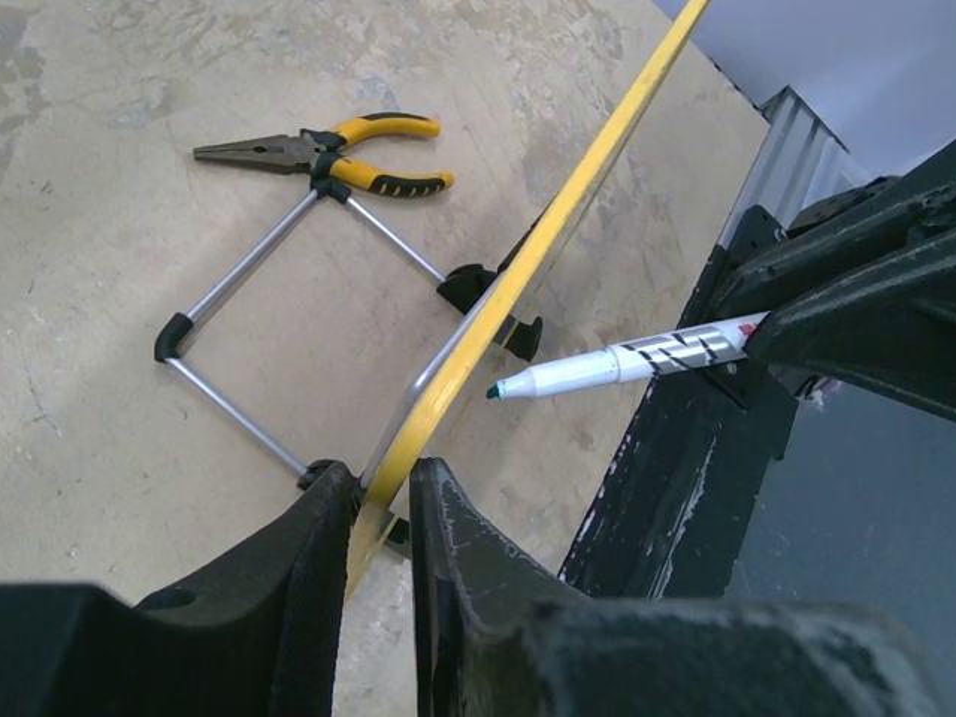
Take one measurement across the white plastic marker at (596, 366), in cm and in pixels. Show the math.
Actual span: about 6.3 cm
Opposite edges: (489, 388), (748, 336)
Span in the image = sqrt((748 - 489)^2 + (388 - 336)^2) = 264 px
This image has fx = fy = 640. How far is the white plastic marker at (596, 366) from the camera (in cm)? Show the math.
Distance from the camera = focal length * actual span / span in the image = 640 * 6.3 / 264 = 15.3 cm
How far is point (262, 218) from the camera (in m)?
0.37
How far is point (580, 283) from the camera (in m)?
0.46
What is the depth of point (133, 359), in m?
0.32
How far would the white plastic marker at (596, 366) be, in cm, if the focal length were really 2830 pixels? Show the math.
Distance from the camera = focal length * actual span / span in the image = 2830 * 6.3 / 264 = 67.5 cm
